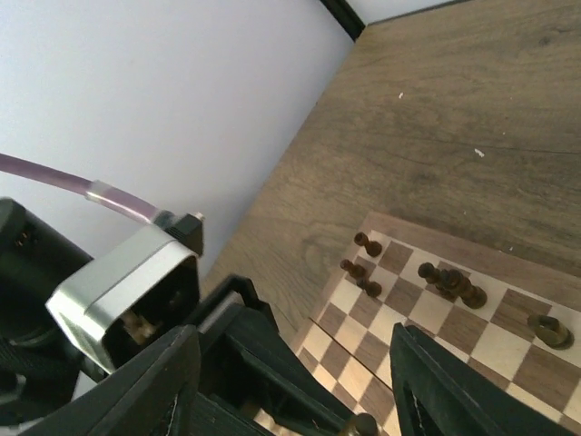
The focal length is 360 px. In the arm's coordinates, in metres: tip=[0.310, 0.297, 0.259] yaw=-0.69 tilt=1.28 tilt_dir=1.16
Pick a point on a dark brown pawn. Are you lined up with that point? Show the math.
Dark brown pawn: at (374, 249)
Going straight down, the gripper lands: below the image
Error right in the image ≈ -0.078 m
Error up in the image ≈ 0.187 m
Image right, in the arm's axes = (cos(yaw), sin(yaw)) = (cos(-0.69), sin(-0.69)) = (0.771, -0.637)
Image up, in the arm's axes = (-sin(yaw), cos(yaw)) = (0.637, 0.771)
Move = error right · image right + error up · image up = -0.078 · (0.771, -0.637) + 0.187 · (0.637, 0.771) = (0.059, 0.194) m
Goal = tip + move = (0.310, 0.297) + (0.059, 0.194) = (0.369, 0.491) m
Distance to move = √(0.059² + 0.194²) = 0.203 m
Lined up (within 0.02 m)? 0.203 ≥ 0.02, so no
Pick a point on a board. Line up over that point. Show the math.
Board: at (341, 344)
Going straight down, the gripper lands: below the image
Error right in the image ≈ -0.138 m
Error up in the image ≈ 0.105 m
Image right, in the arm's axes = (cos(yaw), sin(yaw)) = (cos(-0.69), sin(-0.69)) = (0.771, -0.637)
Image up, in the arm's axes = (-sin(yaw), cos(yaw)) = (0.637, 0.771)
Move = error right · image right + error up · image up = -0.138 · (0.771, -0.637) + 0.105 · (0.637, 0.771) = (-0.040, 0.169) m
Goal = tip + move = (0.310, 0.297) + (-0.040, 0.169) = (0.270, 0.466) m
Distance to move = √((-0.040)² + 0.169²) = 0.174 m
Lined up already (within 0.02 m)? 0.174 ≥ 0.02, so no
